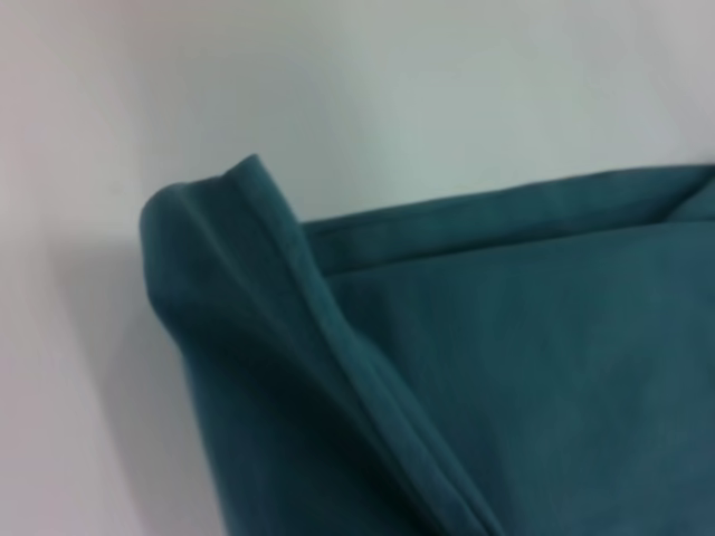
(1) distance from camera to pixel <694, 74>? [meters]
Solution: 0.485 m
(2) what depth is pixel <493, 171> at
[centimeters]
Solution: 34.4 cm
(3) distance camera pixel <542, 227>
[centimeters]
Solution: 35.2 cm
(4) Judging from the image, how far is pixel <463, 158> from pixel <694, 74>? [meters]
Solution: 0.254 m
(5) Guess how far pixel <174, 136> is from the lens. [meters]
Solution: 0.256 m
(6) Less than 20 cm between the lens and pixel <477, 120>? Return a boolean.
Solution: False
